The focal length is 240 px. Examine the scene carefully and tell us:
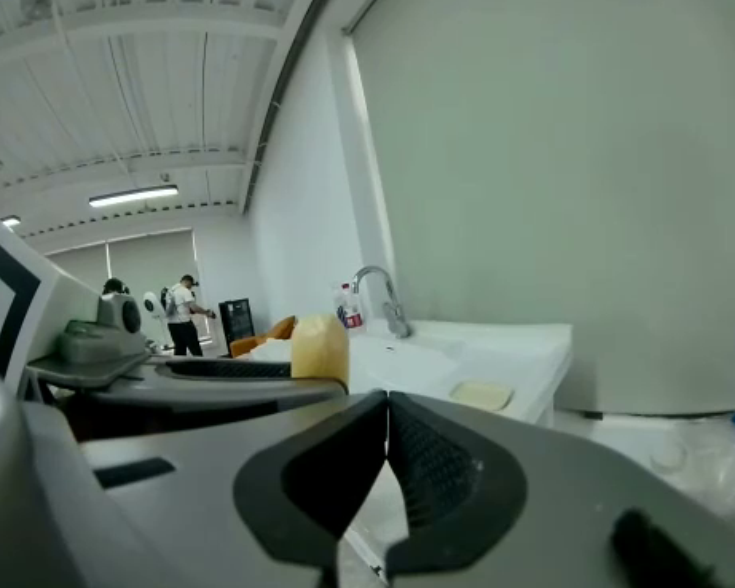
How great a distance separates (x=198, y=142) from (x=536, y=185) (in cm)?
329.0

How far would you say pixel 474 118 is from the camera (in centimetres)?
63.8

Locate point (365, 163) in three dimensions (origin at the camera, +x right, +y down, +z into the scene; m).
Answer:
(-0.014, -0.638, 1.077)

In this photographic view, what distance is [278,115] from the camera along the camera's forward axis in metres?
1.87

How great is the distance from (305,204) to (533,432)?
1.66 metres

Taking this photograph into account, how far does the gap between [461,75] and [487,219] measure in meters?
0.54

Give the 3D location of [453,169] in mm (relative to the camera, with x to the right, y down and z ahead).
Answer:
(306, -444, 759)

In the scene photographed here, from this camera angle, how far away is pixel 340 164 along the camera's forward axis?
3.464 feet

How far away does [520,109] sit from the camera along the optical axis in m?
0.51

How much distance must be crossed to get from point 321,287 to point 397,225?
2.240ft

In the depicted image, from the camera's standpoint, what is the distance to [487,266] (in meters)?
0.75

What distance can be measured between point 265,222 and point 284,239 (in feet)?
2.91

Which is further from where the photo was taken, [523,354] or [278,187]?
[278,187]

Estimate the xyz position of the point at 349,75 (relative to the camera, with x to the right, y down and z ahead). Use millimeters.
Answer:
(-120, -1218, 1044)

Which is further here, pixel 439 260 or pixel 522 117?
pixel 439 260

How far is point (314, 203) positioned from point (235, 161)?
2.15 meters

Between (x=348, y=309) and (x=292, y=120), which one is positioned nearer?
(x=348, y=309)

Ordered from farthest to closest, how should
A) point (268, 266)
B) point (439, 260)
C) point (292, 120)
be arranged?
point (268, 266), point (292, 120), point (439, 260)

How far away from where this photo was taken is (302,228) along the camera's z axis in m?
1.65

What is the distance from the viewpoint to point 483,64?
539 mm

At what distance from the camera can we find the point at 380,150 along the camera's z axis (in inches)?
41.30

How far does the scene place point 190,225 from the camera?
3.70 metres

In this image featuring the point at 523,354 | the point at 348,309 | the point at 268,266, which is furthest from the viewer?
the point at 268,266
